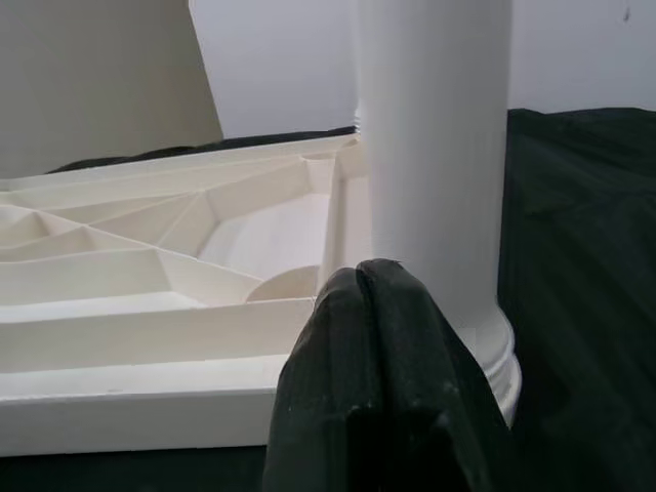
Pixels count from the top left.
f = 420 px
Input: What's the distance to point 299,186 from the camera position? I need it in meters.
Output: 0.340m.
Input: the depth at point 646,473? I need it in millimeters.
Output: 147mm.
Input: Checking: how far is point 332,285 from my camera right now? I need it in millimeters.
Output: 81mm.
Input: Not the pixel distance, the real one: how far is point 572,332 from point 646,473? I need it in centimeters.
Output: 7.3cm.
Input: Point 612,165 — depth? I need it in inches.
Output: 15.2in.
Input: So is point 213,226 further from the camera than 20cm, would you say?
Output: Yes.
